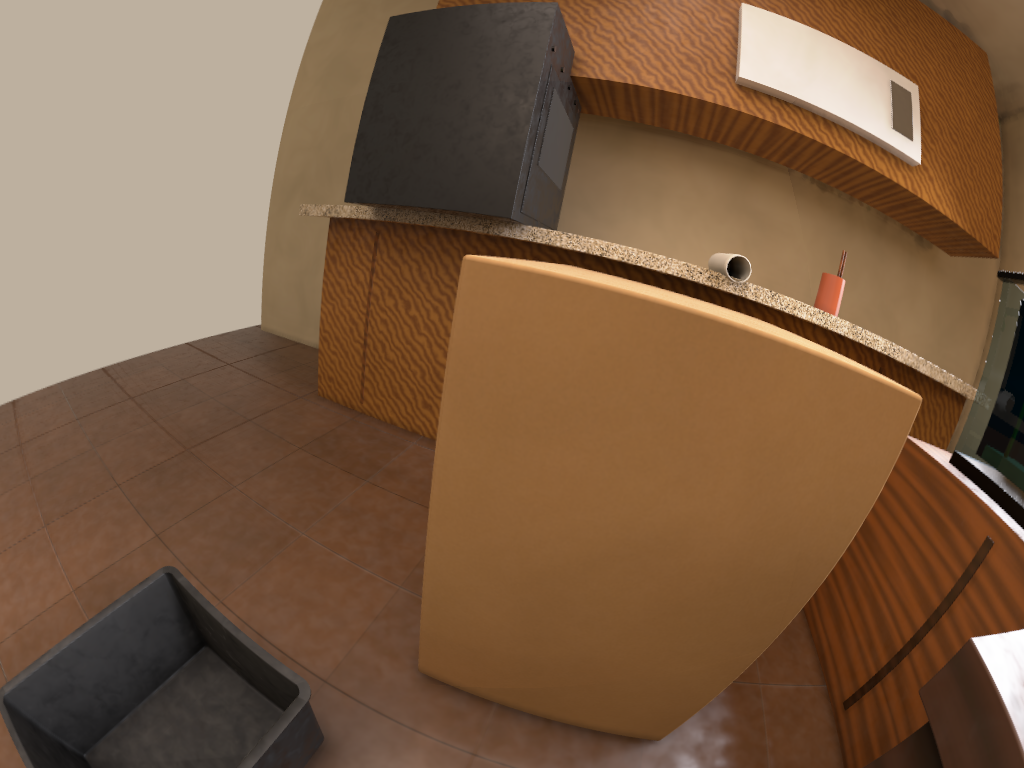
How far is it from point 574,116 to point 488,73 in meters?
0.568

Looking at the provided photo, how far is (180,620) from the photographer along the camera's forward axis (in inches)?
18.81

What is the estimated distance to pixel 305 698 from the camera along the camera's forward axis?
14.73 inches

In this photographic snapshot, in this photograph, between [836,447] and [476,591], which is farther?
[476,591]

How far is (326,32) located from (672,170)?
105.27 inches

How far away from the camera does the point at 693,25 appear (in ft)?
2.986

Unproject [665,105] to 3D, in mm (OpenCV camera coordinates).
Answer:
(607, -1101, 1170)

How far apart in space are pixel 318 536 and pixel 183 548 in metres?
0.437

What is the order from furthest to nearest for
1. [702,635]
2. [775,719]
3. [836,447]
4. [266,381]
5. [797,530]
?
1. [266,381]
2. [775,719]
3. [702,635]
4. [797,530]
5. [836,447]

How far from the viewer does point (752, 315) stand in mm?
1161

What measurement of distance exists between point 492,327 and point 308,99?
291.1 cm

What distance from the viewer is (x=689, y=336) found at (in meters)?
0.352

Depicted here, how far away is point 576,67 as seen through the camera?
43.65 inches

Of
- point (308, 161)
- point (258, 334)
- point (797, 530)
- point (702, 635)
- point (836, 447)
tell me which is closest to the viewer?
point (836, 447)

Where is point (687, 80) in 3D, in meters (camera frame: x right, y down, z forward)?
(0.643, -1.111, 1.007)

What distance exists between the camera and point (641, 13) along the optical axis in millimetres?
952

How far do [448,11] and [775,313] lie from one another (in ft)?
5.087

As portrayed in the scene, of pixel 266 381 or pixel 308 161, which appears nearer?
pixel 266 381

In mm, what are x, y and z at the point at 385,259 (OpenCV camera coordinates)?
(-533, -525, 1516)

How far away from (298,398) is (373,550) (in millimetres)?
1097

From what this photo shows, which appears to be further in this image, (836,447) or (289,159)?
(289,159)

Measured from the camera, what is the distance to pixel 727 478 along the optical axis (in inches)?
14.82

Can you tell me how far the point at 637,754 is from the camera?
529 mm
